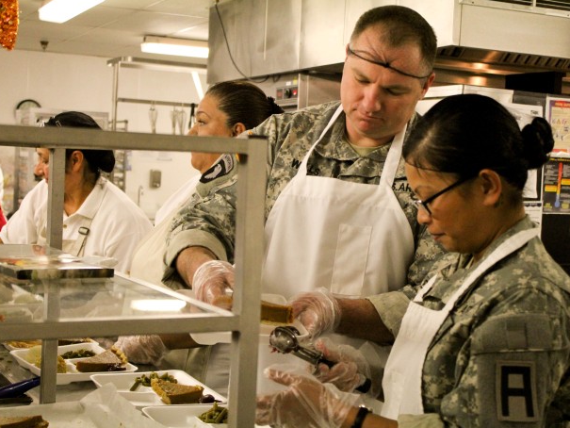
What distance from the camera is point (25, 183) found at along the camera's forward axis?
8.42 meters

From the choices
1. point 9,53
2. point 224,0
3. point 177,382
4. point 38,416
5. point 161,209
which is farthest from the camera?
point 9,53

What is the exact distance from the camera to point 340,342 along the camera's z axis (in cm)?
187

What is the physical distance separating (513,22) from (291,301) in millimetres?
2524

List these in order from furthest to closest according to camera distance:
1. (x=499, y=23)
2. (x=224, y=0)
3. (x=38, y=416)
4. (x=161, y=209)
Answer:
(x=224, y=0)
(x=499, y=23)
(x=161, y=209)
(x=38, y=416)

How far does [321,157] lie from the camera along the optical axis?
6.68 feet

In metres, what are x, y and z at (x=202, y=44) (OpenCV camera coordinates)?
(-0.93, -1.90, 8.46)

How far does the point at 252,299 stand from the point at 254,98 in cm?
193

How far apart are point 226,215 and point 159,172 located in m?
7.45

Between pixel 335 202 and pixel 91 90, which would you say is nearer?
pixel 335 202

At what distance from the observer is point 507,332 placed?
4.15ft

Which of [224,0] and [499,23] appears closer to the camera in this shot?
[499,23]

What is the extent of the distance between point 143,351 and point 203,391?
350 millimetres

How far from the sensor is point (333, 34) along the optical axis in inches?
181

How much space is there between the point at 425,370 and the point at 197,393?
0.56 m

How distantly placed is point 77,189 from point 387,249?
188 cm

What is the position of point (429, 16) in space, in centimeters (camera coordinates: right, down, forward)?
(71, -98, 372)

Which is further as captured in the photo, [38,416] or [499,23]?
[499,23]

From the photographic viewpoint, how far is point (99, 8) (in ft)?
23.1

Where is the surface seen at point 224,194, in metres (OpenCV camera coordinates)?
(-0.16, -0.05, 2.02)

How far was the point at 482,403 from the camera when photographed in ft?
4.11

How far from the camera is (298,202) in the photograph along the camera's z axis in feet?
6.53

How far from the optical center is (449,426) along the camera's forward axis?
1322mm
